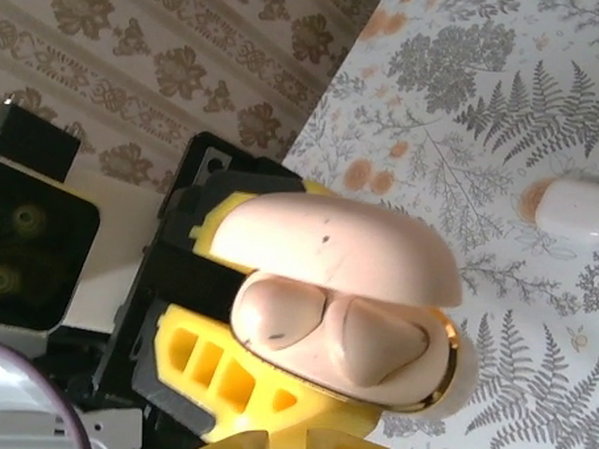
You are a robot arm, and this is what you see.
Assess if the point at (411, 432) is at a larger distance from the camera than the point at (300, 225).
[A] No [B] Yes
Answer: B
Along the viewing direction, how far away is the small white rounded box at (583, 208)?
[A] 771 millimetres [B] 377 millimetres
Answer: B
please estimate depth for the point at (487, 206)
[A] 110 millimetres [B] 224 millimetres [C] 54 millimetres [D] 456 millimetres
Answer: D
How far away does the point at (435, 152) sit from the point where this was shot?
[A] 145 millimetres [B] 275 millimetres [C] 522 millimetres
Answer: C
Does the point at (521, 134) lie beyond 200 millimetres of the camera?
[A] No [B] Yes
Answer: B
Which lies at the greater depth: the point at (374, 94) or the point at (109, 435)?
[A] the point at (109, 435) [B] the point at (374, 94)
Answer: B
